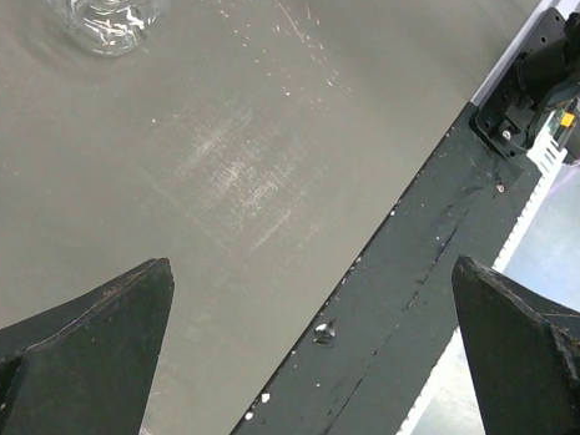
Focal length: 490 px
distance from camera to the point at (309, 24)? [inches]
16.4 in
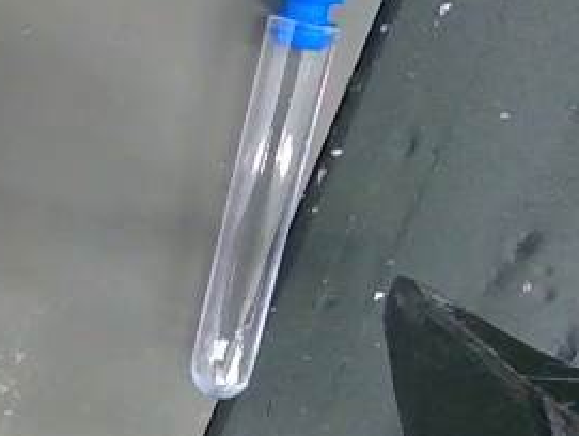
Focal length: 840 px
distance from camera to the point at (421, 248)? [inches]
6.8 in
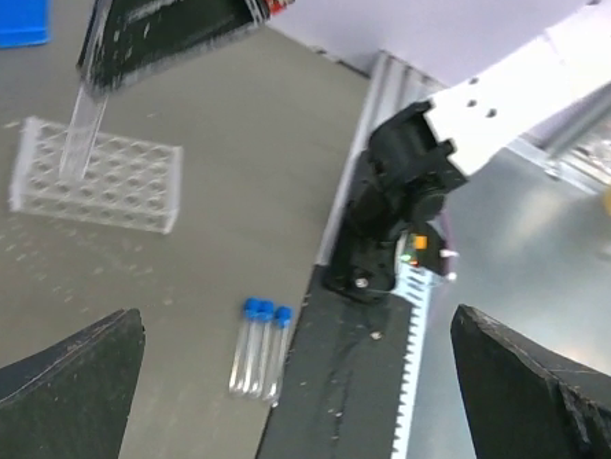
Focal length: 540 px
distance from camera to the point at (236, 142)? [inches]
23.0 in
